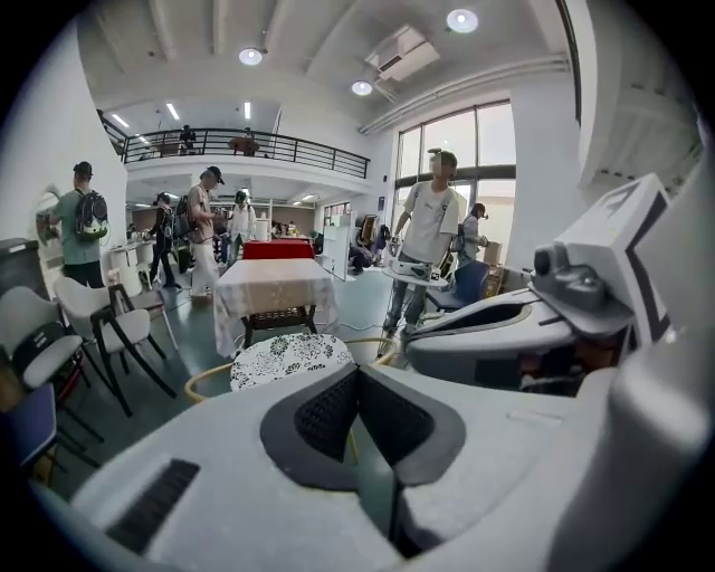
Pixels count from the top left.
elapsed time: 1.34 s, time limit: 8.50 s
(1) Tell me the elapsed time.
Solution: The elapsed time is 1.34 s.
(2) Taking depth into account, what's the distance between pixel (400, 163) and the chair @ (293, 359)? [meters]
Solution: 5.74 meters.
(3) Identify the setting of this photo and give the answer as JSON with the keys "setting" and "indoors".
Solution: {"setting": "large room with a high ceiling and an upper balcony", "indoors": true}
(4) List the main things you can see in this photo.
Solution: There are several people, chairs, a cloth-covered table, a small patterned stool or table, large windows, a railed balcony and parts of a robot gripper.
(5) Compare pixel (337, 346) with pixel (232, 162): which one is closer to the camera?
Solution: Pixel (337, 346).
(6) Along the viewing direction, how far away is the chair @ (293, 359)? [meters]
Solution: 0.57 meters.
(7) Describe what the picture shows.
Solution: A fisheye view past a grey gripper shows people standing and walking around a bright, high-ceilinged room with chairs and a table covered with a cloth.
